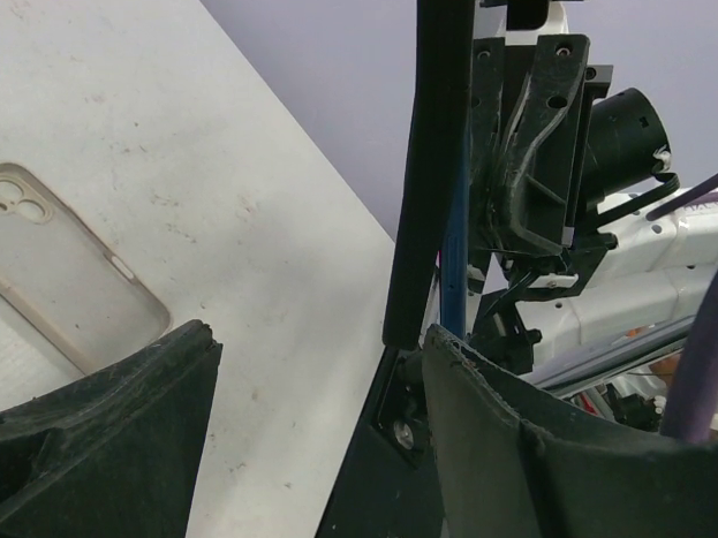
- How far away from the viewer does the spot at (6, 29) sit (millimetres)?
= 377
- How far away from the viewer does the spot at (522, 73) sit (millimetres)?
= 245
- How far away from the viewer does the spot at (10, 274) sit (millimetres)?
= 276
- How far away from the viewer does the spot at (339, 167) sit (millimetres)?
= 796
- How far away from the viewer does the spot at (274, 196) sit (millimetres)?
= 563
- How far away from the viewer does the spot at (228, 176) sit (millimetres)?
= 514
